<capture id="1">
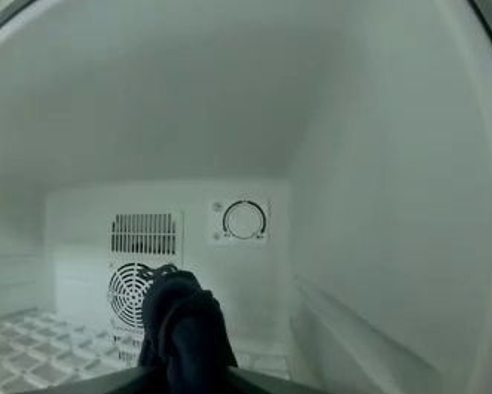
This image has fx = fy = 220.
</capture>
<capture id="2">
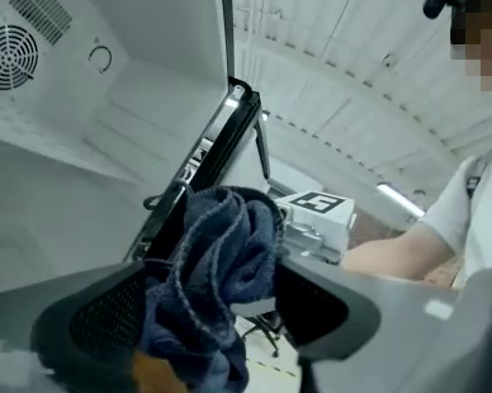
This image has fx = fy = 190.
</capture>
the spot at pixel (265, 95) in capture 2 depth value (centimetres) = 286
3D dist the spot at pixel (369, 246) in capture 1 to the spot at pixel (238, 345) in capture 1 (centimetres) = 20
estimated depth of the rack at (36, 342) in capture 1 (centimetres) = 13
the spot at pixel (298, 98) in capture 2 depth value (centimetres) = 257
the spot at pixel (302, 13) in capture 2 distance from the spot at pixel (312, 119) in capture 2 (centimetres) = 170
